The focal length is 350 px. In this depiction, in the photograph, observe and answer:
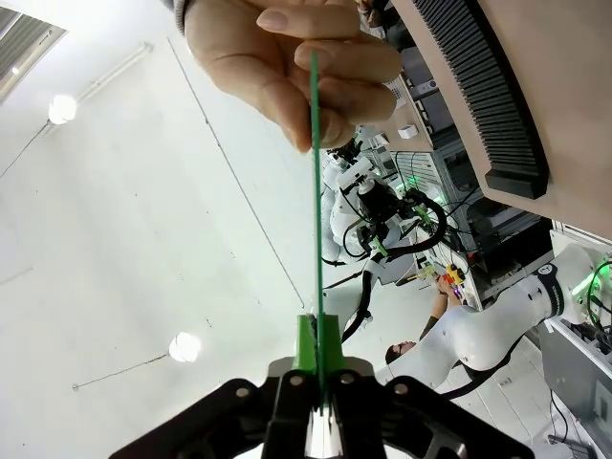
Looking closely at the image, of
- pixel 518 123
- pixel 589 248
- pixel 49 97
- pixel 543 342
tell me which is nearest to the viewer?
pixel 518 123

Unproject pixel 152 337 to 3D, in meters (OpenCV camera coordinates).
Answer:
(-2.711, 1.709, 5.407)

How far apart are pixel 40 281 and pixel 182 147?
3.069 meters

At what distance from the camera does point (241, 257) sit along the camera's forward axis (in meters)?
5.466

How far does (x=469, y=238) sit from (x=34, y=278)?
17.730 ft

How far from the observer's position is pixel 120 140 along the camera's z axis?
491.1 cm

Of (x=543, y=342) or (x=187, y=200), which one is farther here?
(x=187, y=200)

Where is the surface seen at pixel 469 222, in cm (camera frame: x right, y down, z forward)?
(84.4, -8.6, 167.8)

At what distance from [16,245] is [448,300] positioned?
554.1cm

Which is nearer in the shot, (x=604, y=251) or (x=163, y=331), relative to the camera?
(x=604, y=251)

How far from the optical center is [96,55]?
4.273 metres

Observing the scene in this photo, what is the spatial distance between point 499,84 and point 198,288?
5.507m

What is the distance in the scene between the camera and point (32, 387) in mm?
3173

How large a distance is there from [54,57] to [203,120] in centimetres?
280.6

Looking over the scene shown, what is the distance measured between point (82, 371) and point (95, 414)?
26.09 inches

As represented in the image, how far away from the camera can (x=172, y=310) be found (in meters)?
5.404

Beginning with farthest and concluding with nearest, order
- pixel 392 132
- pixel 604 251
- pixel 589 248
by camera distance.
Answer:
pixel 392 132
pixel 589 248
pixel 604 251

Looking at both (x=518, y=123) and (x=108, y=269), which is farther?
(x=108, y=269)

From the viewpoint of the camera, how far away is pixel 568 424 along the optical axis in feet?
2.774

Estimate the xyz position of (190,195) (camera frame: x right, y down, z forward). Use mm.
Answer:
(-1860, -683, 5206)

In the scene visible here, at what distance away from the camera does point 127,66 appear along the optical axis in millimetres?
4735

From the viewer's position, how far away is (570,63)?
0.296 metres

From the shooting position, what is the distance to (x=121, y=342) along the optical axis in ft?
16.143
